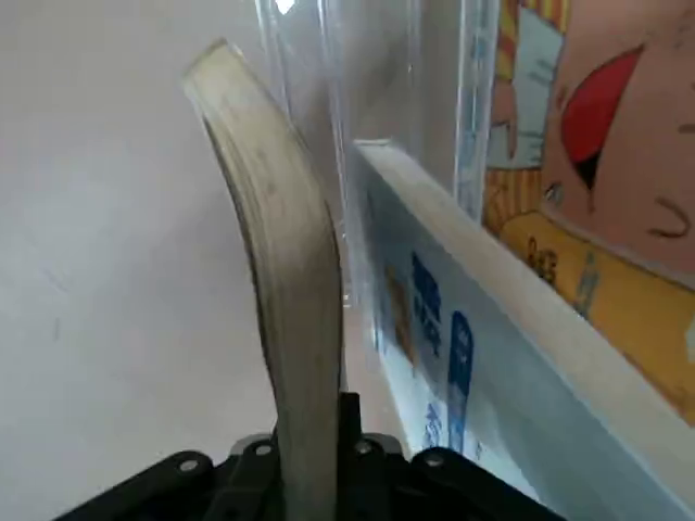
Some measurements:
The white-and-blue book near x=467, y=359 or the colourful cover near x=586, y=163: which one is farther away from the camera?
The white-and-blue book.
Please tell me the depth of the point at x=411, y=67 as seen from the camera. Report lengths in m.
About 0.309 meters.
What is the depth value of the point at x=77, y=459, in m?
About 0.605 meters.
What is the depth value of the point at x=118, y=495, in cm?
About 9.4 centimeters.
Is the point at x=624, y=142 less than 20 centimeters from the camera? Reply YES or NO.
YES.
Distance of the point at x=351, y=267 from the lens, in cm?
About 40.9 centimeters.
